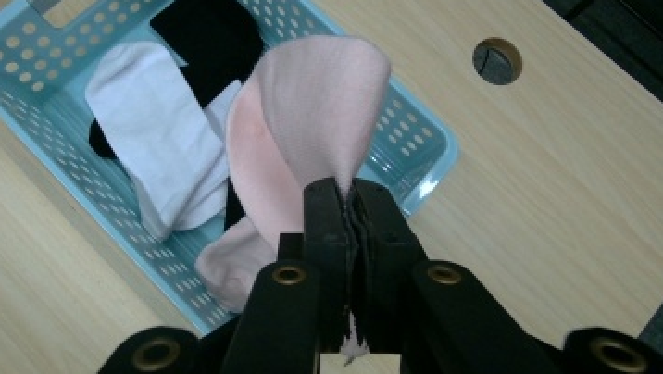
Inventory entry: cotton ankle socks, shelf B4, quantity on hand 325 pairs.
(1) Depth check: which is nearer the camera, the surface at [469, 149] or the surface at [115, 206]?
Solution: The nearer one is the surface at [115, 206].
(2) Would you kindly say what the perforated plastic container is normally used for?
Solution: Holding and carrying items
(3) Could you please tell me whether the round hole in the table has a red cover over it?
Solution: No, it doesn't.
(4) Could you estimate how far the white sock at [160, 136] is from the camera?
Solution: The white sock at [160, 136] sits about 0.322 metres away.
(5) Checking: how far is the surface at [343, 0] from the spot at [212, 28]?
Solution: 0.128 metres or so.
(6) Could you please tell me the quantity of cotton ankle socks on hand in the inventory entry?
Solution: 325 pairs
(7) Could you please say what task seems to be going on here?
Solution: Picking up or sorting socks
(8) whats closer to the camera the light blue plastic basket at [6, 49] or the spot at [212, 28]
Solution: The light blue plastic basket is closer.
